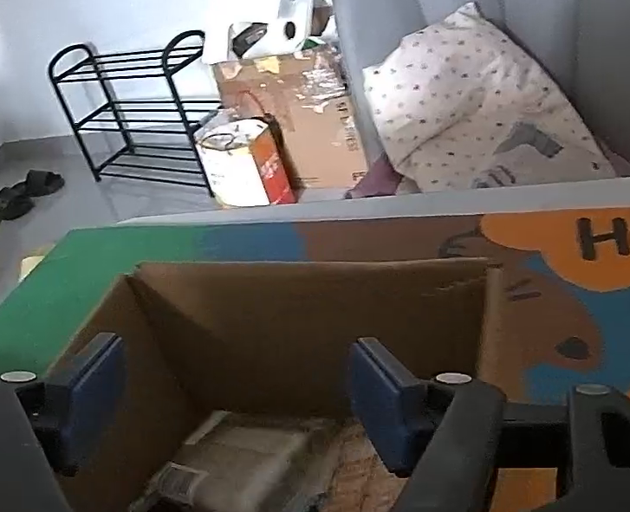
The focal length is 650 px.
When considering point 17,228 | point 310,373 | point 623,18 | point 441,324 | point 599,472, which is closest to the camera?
point 599,472

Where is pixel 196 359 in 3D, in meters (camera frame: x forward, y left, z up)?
(0.284, 0.052, -0.047)

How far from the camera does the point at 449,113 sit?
82.6 cm

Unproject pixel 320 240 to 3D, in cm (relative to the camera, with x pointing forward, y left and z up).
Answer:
(43.6, -0.4, 1.0)

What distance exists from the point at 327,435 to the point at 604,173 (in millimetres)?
670

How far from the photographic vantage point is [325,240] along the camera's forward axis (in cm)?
43.4

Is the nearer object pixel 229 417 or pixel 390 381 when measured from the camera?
pixel 390 381

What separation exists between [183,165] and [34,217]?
605 mm

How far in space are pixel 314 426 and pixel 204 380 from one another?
62 mm

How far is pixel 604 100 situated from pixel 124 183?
70.94 inches

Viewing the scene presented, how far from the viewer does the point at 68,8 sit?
212.6 cm

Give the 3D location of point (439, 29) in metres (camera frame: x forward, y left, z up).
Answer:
(0.817, -0.172, 0.298)

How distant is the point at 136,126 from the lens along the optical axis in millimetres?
2365

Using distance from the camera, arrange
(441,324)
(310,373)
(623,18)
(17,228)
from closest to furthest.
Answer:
(441,324), (310,373), (623,18), (17,228)

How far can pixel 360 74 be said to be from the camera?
879 mm

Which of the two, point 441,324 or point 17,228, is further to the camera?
point 17,228

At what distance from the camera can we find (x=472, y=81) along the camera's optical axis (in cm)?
81.5

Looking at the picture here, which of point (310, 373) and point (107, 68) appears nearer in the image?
point (310, 373)

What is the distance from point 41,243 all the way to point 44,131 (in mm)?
747

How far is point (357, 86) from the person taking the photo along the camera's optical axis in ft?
2.92

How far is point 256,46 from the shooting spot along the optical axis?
1792mm

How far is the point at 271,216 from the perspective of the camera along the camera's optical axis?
0.48 meters
